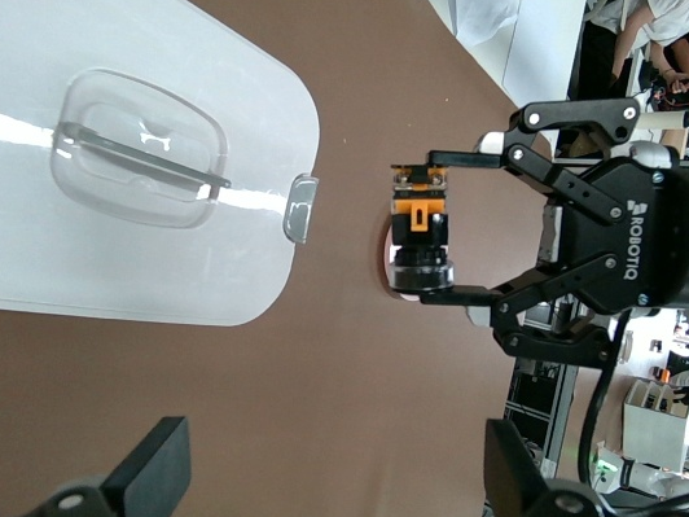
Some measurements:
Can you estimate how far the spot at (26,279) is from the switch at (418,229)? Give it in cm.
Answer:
24.7
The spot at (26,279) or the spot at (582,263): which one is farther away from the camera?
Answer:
spot at (26,279)
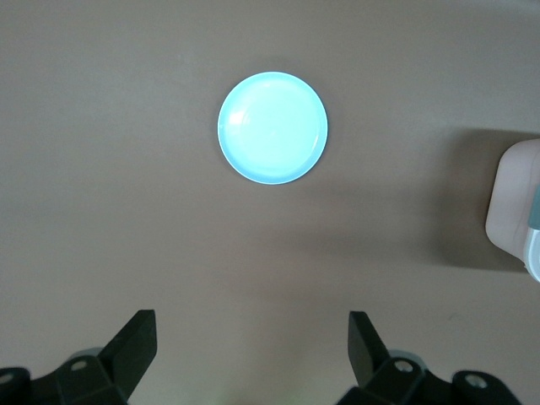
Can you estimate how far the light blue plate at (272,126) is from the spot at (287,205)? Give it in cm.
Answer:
14.1
